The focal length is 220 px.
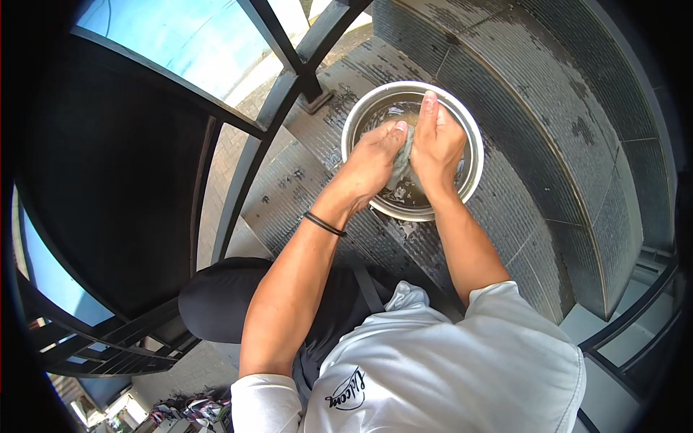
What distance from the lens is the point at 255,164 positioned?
0.42 meters

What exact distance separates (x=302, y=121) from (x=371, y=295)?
36.2cm

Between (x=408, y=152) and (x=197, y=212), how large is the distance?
0.39m

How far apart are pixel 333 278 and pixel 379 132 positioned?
0.922ft

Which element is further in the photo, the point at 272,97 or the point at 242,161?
the point at 242,161

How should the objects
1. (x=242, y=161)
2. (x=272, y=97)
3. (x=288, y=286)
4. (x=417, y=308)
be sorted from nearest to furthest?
(x=288, y=286), (x=272, y=97), (x=417, y=308), (x=242, y=161)

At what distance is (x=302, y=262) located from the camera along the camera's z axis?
23.3 centimetres

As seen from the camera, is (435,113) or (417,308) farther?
(417,308)

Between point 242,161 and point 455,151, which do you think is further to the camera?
point 242,161

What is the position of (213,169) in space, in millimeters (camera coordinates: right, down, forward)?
(-1728, -655, 2332)

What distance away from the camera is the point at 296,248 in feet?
0.77

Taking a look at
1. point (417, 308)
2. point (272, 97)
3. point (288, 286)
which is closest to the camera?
point (288, 286)

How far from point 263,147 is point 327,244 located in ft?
0.86

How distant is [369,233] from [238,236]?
52.5 cm

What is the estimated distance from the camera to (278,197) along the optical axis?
1.934ft

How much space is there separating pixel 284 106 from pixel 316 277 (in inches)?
11.11

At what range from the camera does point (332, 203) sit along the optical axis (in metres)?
0.24

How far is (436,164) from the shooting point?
24.8cm

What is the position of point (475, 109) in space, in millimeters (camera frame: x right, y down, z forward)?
(240, -221, 345)

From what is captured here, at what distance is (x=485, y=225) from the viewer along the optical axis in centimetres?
39.5

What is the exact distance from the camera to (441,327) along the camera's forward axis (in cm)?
23.0

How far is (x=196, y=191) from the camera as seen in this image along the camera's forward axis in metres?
0.32

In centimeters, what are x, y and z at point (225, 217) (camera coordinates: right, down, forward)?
(-33.7, -1.2, 52.0)
